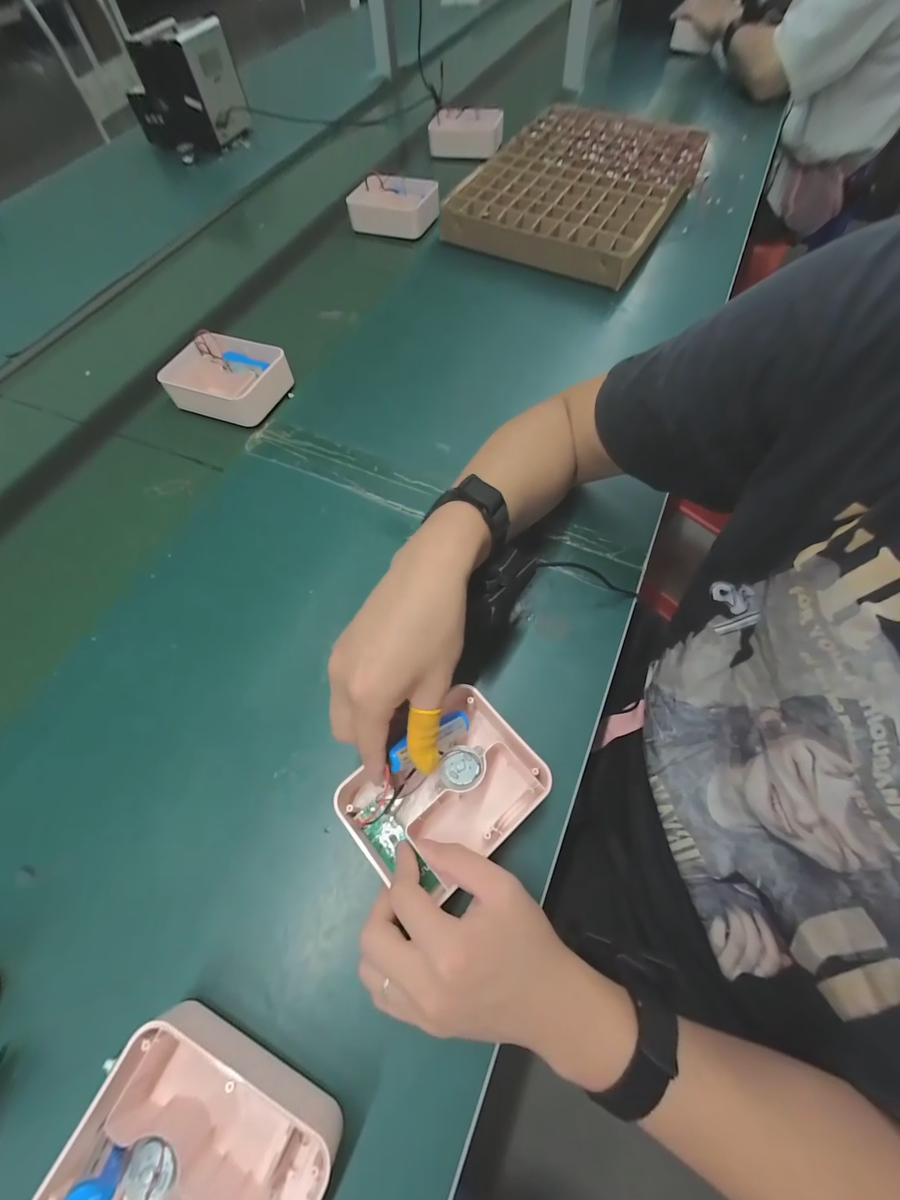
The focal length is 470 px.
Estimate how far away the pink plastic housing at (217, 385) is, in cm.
56.6
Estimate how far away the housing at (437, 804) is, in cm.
33.4
